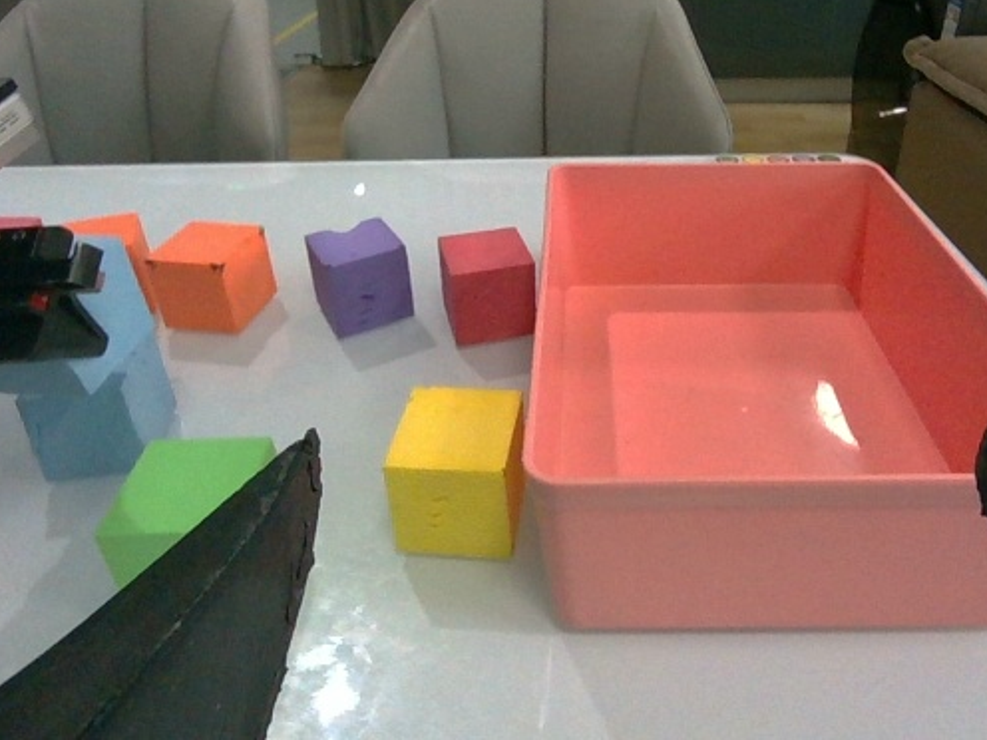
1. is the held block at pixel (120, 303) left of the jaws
yes
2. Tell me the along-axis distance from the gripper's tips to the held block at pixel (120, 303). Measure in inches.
11.2
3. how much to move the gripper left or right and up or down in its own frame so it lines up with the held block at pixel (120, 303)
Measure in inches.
left by 9.6, then down by 6.2
